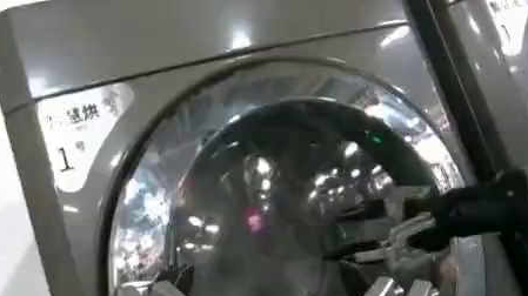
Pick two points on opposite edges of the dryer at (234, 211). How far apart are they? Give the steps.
Real size ≈ 65.3 cm
Edge pixels: (42, 263), (465, 150)
Apparent size = √((465 - 42)² + (263 - 150)²) = 438 px
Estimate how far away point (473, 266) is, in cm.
58.7
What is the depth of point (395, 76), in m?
0.627
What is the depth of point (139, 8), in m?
0.540
